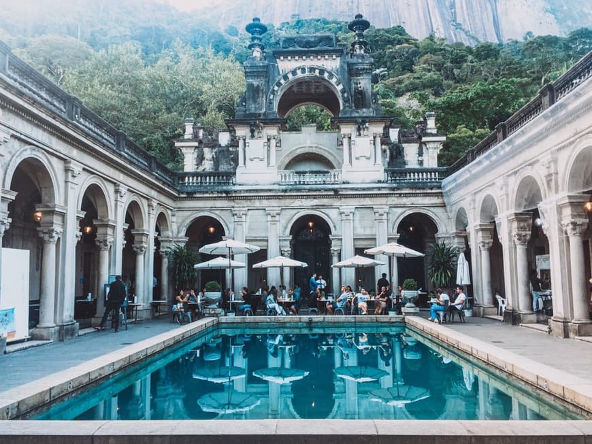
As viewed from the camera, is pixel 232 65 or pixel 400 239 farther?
pixel 232 65

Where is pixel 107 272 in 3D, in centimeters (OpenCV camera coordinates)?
(-598, 162, 1551)

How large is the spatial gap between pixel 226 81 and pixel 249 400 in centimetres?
4372

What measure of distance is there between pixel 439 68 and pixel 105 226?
64.1 m

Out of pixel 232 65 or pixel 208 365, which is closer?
pixel 208 365

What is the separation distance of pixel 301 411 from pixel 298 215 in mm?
16399

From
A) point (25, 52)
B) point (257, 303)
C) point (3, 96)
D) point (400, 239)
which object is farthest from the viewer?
point (25, 52)

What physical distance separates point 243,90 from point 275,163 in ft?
85.4

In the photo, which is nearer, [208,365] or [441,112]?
[208,365]

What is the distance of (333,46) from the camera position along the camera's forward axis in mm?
24938

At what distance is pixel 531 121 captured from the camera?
12.6 m

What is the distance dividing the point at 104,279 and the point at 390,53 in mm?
66488

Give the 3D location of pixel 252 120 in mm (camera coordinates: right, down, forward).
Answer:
(-2117, -4924, 23547)

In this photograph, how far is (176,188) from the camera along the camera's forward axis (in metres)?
22.4

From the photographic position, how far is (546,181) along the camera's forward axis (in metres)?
12.4

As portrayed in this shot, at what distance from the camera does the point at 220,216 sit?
893 inches

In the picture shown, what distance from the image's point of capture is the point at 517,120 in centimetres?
1406

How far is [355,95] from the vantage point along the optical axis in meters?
24.1

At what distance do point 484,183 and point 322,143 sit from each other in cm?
1188

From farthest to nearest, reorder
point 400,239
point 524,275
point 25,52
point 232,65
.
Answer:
1. point 232,65
2. point 25,52
3. point 400,239
4. point 524,275

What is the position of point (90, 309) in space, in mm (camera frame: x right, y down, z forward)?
(-7264, 3084, 17281)

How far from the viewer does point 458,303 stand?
1570cm

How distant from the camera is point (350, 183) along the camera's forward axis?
2259 cm
